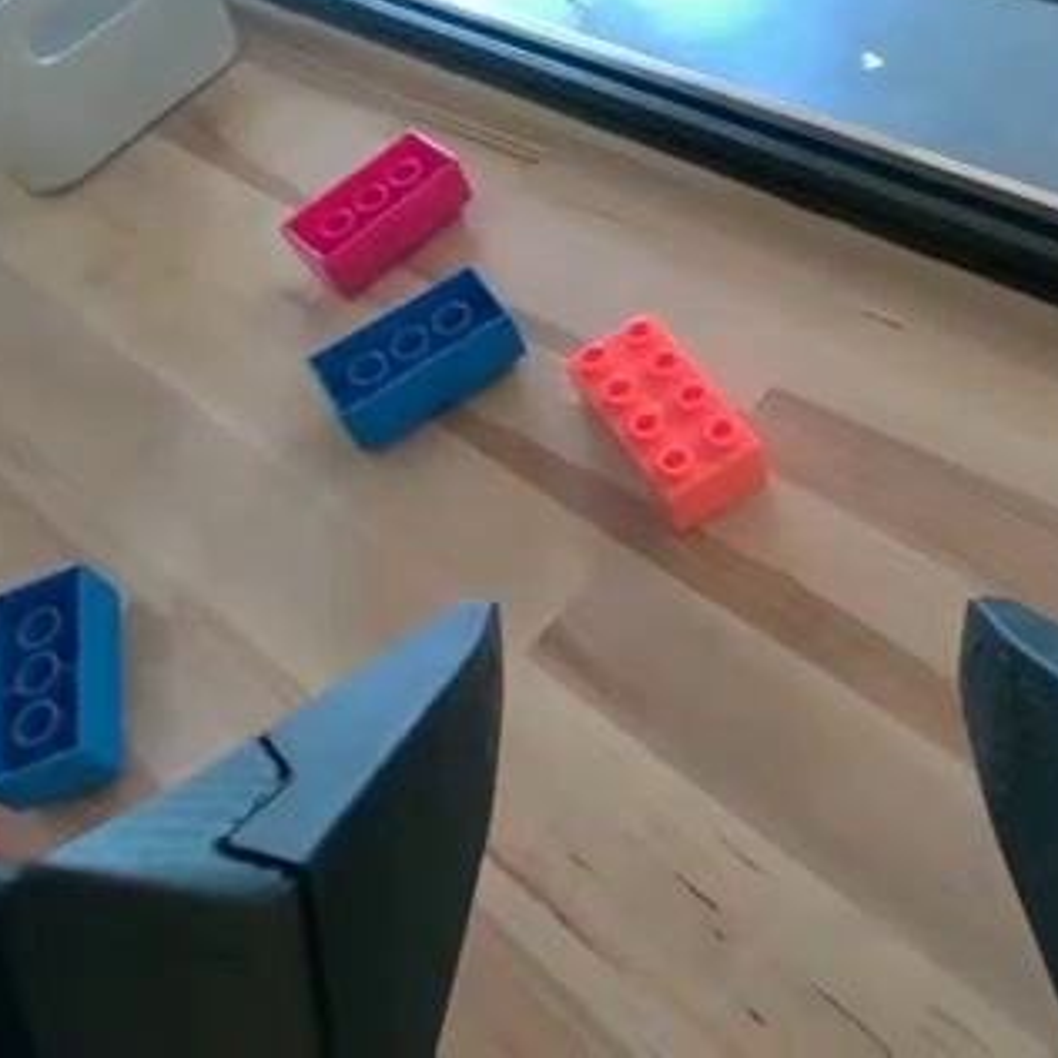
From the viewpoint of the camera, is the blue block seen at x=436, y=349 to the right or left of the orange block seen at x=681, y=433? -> Left.
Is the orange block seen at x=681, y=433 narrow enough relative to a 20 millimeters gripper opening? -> No.
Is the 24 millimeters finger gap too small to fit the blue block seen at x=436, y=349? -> Yes.
